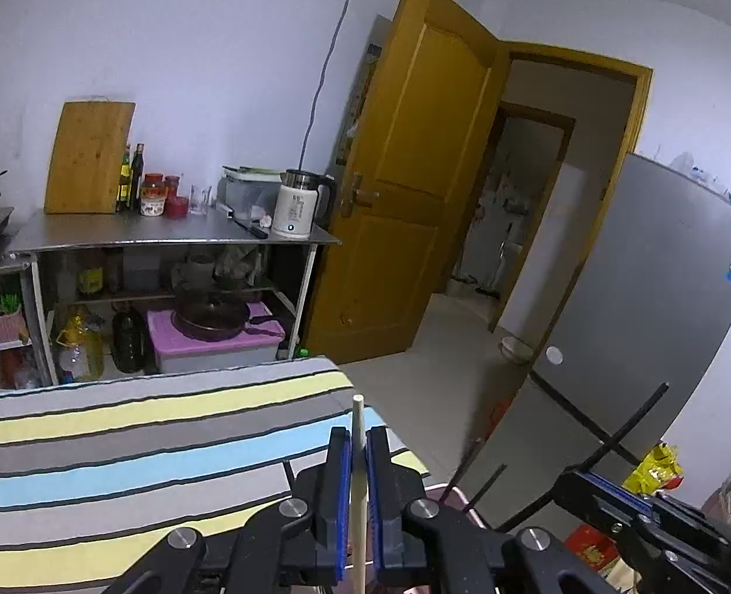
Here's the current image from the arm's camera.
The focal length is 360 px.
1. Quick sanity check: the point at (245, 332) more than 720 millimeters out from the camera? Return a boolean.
true
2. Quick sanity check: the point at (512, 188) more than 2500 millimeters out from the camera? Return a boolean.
true
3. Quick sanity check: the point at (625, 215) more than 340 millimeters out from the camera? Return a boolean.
true
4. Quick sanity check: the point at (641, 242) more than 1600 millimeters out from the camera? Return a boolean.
false
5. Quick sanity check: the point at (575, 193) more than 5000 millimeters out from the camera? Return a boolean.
false
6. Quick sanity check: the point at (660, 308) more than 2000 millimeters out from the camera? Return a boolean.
false
